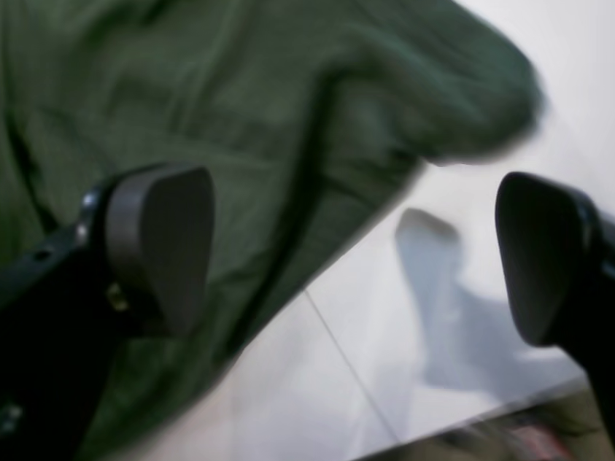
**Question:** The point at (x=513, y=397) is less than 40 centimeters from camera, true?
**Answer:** Yes

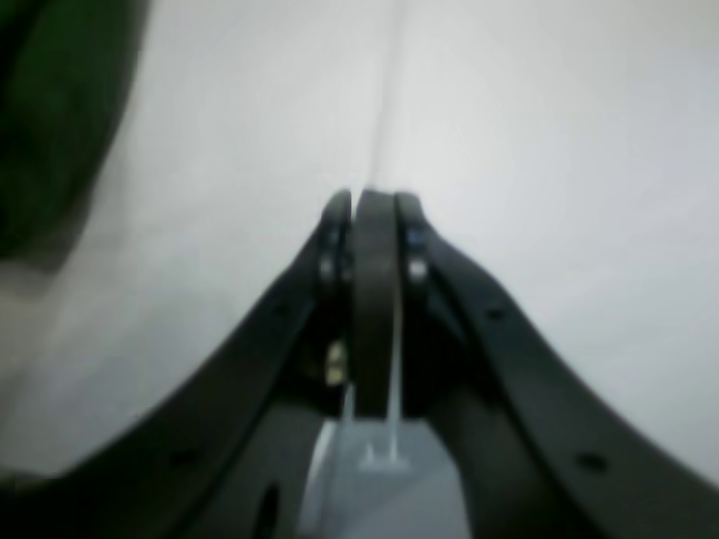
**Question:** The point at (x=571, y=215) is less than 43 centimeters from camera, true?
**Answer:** Yes

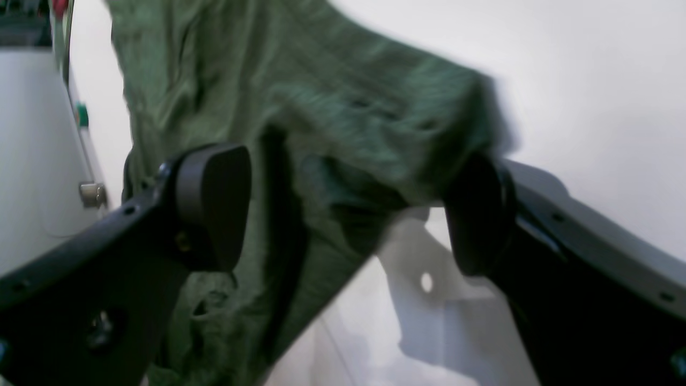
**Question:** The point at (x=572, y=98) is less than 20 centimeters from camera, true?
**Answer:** Yes

